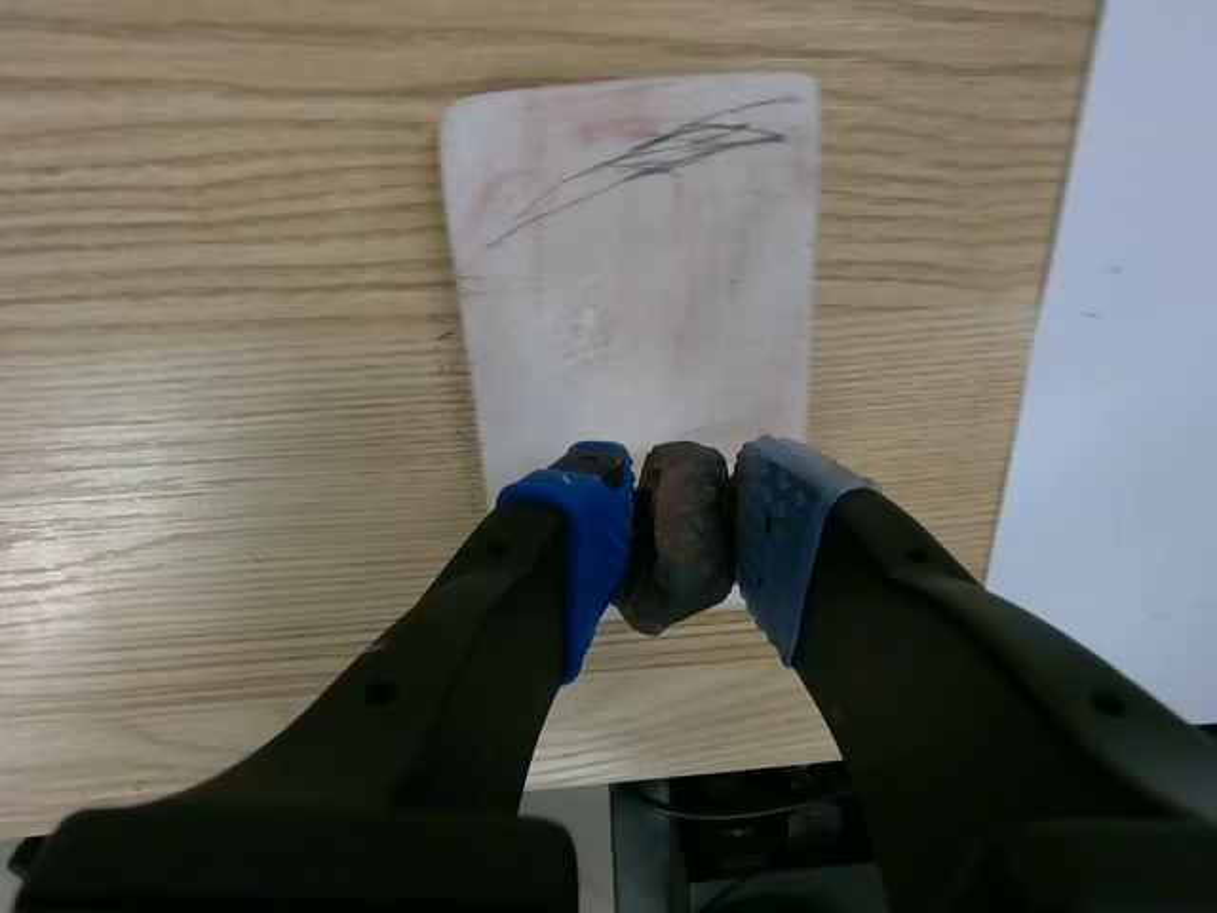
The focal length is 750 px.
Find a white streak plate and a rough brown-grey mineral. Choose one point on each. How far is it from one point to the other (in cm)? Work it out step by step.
White streak plate: at (637, 307), depth ≈ 12.1 cm
Rough brown-grey mineral: at (676, 552), depth ≈ 12.7 cm
Offset across the image ≈ 4.1 cm
Depth offset = 12.7 - 12.1 = 0.6 cm
Distance = √(offset across the image² + depth offset²) = √(4.1² + 0.6²) = 4.1 cm
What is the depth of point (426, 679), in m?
0.08
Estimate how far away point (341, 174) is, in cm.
12.1
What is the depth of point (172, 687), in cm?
16.1
